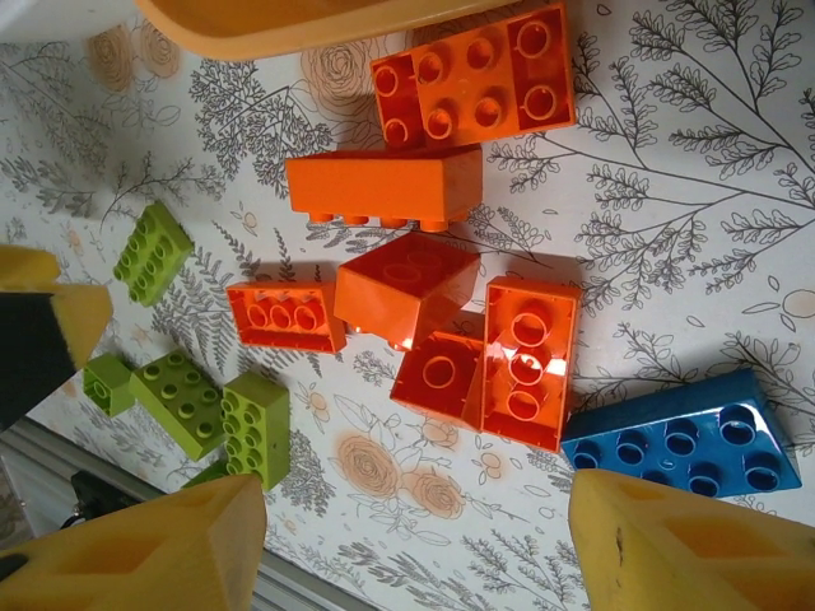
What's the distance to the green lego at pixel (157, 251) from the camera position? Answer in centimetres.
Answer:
It's 26.9 cm away.
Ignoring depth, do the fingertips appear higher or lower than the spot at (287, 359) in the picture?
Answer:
The fingertips are lower in the picture.
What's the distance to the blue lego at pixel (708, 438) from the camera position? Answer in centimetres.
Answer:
It's 15.0 cm away.
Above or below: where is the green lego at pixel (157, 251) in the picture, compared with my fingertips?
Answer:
The green lego at pixel (157, 251) appears above the fingertips in the picture.
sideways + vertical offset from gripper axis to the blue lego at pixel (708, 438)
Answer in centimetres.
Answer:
It's 9.0 cm right and 2.9 cm down in the gripper's frame.
